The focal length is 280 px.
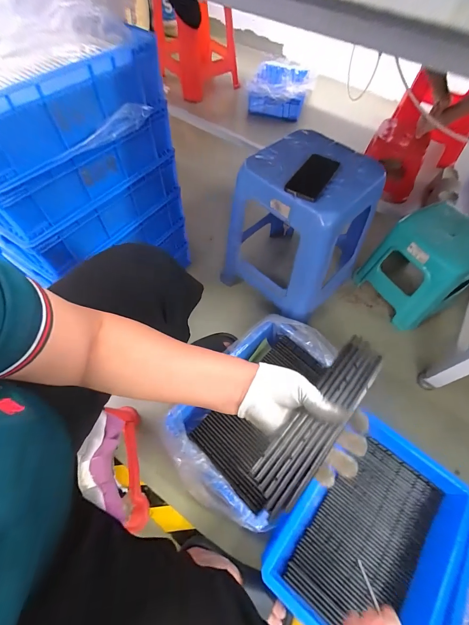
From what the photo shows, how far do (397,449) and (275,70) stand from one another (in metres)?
1.871

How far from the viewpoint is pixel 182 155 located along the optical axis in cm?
136.6

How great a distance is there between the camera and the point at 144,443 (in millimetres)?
739

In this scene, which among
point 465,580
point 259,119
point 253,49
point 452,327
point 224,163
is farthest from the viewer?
point 253,49

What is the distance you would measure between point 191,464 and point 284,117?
5.525 ft

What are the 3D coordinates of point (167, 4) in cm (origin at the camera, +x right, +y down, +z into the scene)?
(-42.6, -200.6, 185.5)

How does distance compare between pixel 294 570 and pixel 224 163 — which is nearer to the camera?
pixel 294 570

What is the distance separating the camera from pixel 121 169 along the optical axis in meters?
0.607

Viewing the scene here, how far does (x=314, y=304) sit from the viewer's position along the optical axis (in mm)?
790

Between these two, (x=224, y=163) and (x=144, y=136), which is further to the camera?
(x=224, y=163)

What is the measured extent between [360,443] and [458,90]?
194.4 cm

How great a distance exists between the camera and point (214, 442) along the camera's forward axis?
67.5 cm

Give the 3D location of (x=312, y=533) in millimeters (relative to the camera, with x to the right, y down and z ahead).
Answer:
(183, 509, 628)

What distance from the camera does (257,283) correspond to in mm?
830

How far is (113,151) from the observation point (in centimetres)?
56.7

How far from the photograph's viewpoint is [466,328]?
0.797 meters

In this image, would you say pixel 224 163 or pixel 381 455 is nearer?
pixel 381 455

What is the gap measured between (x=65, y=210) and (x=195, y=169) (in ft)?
3.233

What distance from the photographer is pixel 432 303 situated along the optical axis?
793 millimetres

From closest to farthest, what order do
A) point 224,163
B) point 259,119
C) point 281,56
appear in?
point 224,163 → point 259,119 → point 281,56

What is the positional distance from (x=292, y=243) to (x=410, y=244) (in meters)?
0.420

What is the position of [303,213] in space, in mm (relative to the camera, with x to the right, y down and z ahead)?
(156, -215, 605)

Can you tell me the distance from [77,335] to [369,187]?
658 mm
